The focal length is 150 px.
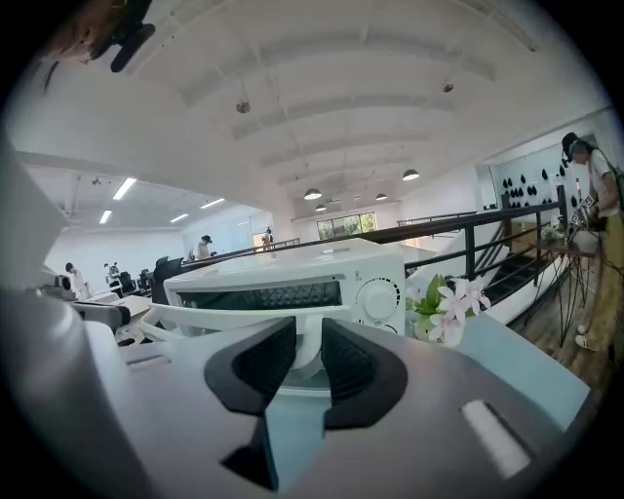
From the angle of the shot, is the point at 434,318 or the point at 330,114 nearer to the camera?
the point at 434,318

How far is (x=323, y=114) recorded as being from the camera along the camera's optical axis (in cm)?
247.9

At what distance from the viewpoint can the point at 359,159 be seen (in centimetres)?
410.8

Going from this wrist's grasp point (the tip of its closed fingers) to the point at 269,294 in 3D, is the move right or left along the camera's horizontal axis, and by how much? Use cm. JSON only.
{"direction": "left", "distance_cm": 13.1}

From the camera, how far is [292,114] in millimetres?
2384

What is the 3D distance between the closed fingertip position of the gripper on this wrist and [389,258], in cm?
10.9

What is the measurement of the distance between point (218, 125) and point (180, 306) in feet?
11.575

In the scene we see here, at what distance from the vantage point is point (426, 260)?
76.4cm

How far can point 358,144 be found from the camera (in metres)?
3.468

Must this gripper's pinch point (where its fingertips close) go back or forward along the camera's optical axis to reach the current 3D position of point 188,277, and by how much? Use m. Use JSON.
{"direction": "forward", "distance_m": 0.103}

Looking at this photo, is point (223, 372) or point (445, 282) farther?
point (445, 282)

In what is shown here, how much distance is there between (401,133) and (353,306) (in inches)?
187.31

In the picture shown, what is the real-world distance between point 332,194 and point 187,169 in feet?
15.961

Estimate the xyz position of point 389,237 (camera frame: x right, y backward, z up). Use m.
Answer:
(0.422, -0.740, 0.053)

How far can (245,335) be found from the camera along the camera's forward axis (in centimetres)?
6.6

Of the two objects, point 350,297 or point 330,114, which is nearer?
point 350,297

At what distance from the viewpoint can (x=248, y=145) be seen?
2.947 m

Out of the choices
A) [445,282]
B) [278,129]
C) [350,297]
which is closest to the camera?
[350,297]

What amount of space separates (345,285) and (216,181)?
3.313 meters

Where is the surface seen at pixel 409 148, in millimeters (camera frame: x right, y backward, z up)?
(2989, -3509, 3034)

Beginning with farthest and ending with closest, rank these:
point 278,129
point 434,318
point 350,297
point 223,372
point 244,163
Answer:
point 244,163 > point 278,129 > point 434,318 > point 350,297 > point 223,372

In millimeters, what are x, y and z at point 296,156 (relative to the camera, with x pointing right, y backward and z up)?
(-417, -3704, 2540)

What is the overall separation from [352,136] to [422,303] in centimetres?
424.2

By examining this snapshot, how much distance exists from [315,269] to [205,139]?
10.782 feet

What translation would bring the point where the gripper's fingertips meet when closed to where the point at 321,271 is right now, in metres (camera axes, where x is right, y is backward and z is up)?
(0.018, -0.057, 0.026)

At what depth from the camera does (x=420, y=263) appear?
0.768 metres

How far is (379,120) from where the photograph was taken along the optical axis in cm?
260.2
